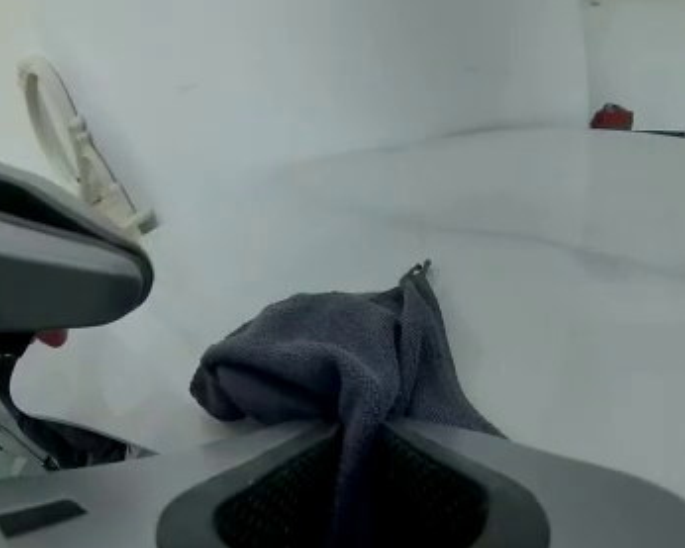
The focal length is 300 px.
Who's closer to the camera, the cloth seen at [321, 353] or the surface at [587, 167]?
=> the cloth seen at [321, 353]
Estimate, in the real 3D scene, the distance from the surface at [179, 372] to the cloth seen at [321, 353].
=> around 0.151 meters
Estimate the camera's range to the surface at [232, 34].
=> around 0.487 meters
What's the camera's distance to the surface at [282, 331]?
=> around 0.119 meters
